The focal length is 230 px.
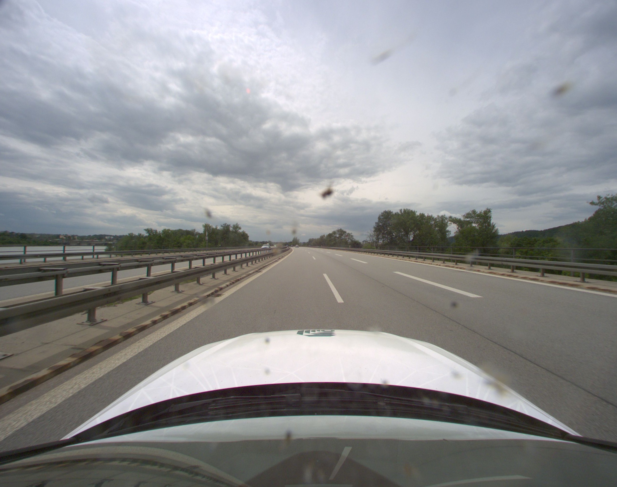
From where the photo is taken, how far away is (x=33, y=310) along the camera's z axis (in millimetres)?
2912

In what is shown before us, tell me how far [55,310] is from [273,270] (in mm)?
10476

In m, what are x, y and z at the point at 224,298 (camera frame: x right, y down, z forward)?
(-2.58, 1.62, 6.71)

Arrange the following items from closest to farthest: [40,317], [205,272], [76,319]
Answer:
[40,317] → [76,319] → [205,272]

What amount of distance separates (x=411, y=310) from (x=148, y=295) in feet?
21.3

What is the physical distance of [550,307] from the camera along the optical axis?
204 inches

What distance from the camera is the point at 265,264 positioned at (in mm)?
17089

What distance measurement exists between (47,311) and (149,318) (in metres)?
1.64

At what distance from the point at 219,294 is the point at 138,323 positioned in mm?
3053

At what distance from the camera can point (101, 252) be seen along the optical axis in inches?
795

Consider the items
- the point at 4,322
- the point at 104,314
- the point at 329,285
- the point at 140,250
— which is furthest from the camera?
the point at 140,250

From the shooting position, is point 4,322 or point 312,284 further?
point 312,284

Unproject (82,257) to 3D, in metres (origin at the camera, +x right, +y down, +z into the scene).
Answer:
(-18.87, 1.22, 18.88)

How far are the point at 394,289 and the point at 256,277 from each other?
20.6 feet

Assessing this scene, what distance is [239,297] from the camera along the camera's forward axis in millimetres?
6760

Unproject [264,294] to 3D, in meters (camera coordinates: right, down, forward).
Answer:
(-1.50, 1.58, 7.12)

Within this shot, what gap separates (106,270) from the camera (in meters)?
6.27

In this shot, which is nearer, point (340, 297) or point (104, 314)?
point (104, 314)

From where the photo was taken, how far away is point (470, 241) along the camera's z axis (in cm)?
7960

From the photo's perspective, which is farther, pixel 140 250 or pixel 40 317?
pixel 140 250

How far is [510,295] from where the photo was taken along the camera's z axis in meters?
6.39

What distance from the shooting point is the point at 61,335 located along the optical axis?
11.6ft

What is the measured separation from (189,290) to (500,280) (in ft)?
36.1
